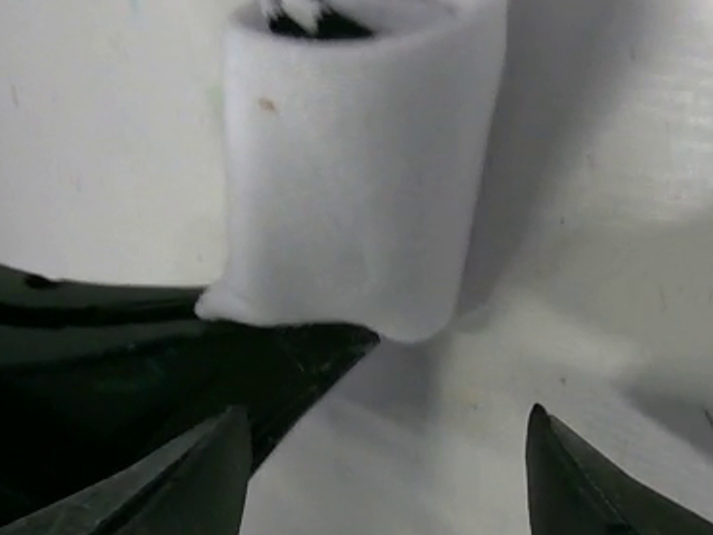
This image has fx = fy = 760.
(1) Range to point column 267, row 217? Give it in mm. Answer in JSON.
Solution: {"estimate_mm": 148}
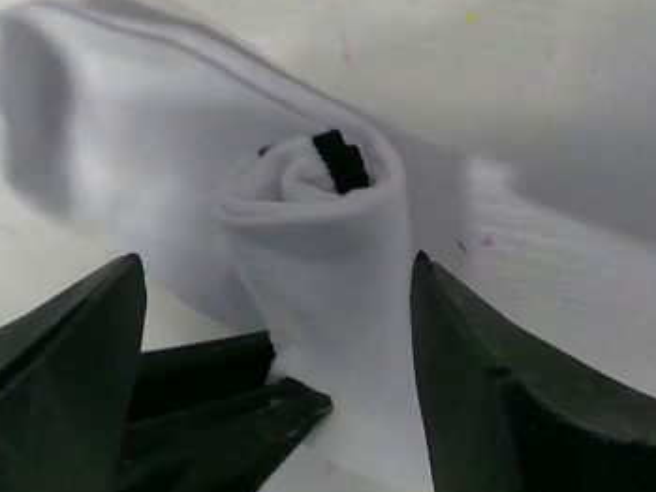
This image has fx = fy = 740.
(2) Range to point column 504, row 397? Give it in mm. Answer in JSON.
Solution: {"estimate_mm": 84}
